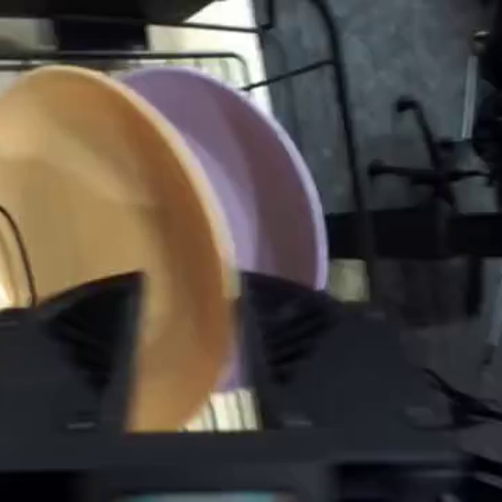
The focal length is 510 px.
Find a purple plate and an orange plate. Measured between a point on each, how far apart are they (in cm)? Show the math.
Purple plate: at (243, 147), depth ≈ 25.5 cm
Orange plate: at (82, 161), depth ≈ 22.8 cm
Gap across the image ≈ 7.6 cm
Depth gap = 25.5 − 22.8 = 2.7 cm
Straight-line distance = √(gap across the image² + depth gap²) = √(7.6² + 2.7²) = 8.1 cm
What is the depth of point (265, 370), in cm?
12.8
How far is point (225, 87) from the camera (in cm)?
23.9
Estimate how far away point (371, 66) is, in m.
2.26
